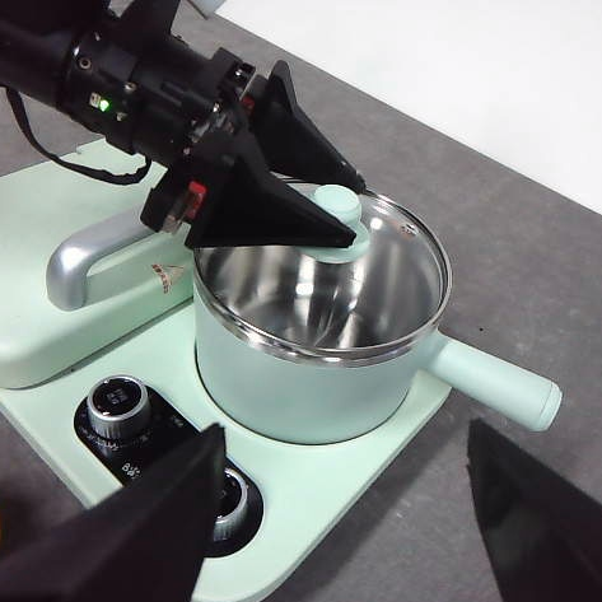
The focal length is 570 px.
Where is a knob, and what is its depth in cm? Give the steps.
Location: (120, 397)
Edges: (115, 375), (121, 437)
Size in the image = sqrt((121 - 115)^2 + (437 - 375)^2) = 62 px
True size: about 3.7 cm
Distance = focal length * true size / size in the image = 570 * 3.7 / 62 = 34.0 cm
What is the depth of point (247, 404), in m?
0.34
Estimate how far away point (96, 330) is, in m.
0.37
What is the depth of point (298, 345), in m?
0.29
